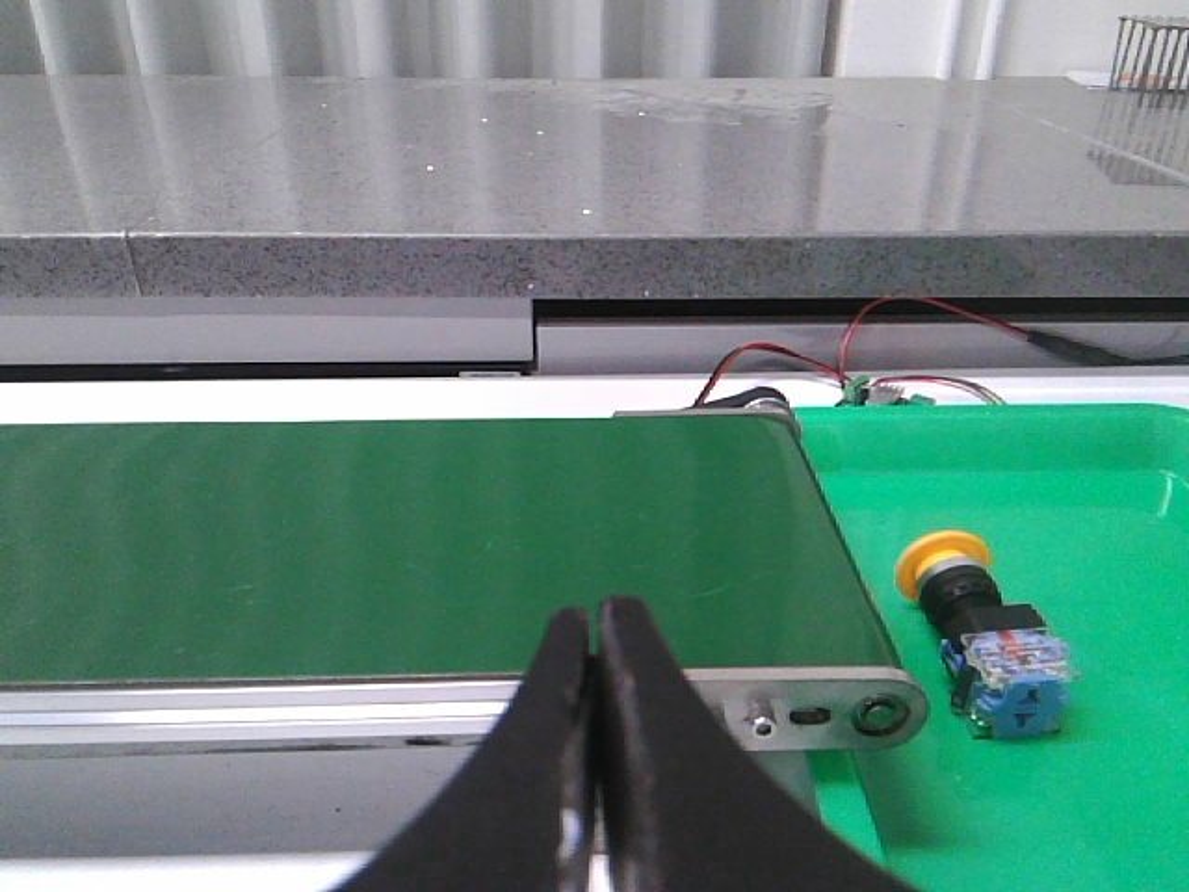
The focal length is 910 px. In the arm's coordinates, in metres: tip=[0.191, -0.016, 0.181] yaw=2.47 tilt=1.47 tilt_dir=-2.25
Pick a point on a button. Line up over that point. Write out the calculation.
Button: pixel (983, 630)
Going straight down, the gripper lands: below the image
Offset right in the image ≈ 0.136 m
Offset up in the image ≈ 0.172 m
Image right, in the arm's axes = (cos(yaw), sin(yaw)) = (cos(2.47), sin(2.47)) = (-0.783, 0.622)
Image up, in the arm's axes = (-sin(yaw), cos(yaw)) = (-0.622, -0.783)
Move = offset right × image right + offset up × image up = 0.136 × (-0.783, 0.622) + 0.172 × (-0.622, -0.783) = (-0.213, -0.050) m
Goal = tip + move = (0.191, -0.016) + (-0.213, -0.050) = (-0.022, -0.066) m
Distance to move = √((-0.213)² + (-0.050)²) = 0.219 m
Already lined up (within 0.02 m)? 0.219 ≥ 0.02, so no
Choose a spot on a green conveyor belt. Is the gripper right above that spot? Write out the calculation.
Green conveyor belt: pixel (411, 539)
Going straight down, the gripper lands: below the image
Offset right in the image ≈ -0.066 m
Offset up in the image ≈ 0.174 m
Image right, in the arm's axes = (cos(yaw), sin(yaw)) = (cos(2.47), sin(2.47)) = (-0.783, 0.622)
Image up, in the arm's axes = (-sin(yaw), cos(yaw)) = (-0.622, -0.783)
Move = offset right × image right + offset up × image up = -0.066 × (-0.783, 0.622) + 0.174 × (-0.622, -0.783) = (-0.057, -0.177) m
Goal = tip + move = (0.191, -0.016) + (-0.057, -0.177) = (0.134, -0.193) m
Distance to move = √((-0.057)² + (-0.177)²) = 0.186 m
Lined up (within 0.02 m)? 0.186 ≥ 0.02, so no
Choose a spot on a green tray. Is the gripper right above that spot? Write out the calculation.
Green tray: pixel (1097, 504)
Going straight down, the gripper lands: below the image
Offset right in the image ≈ 0.243 m
Offset up in the image ≈ 0.298 m
Image right, in the arm's axes = (cos(yaw), sin(yaw)) = (cos(2.47), sin(2.47)) = (-0.783, 0.622)
Image up, in the arm's axes = (-sin(yaw), cos(yaw)) = (-0.622, -0.783)
Move = offset right × image right + offset up × image up = 0.243 × (-0.783, 0.622) + 0.298 × (-0.622, -0.783) = (-0.376, -0.082) m
Goal = tip + move = (0.191, -0.016) + (-0.376, -0.082) = (-0.185, -0.098) m
Distance to move = √((-0.376)² + (-0.082)²) = 0.385 m
Lined up (within 0.02 m)? 0.385 ≥ 0.02, so no
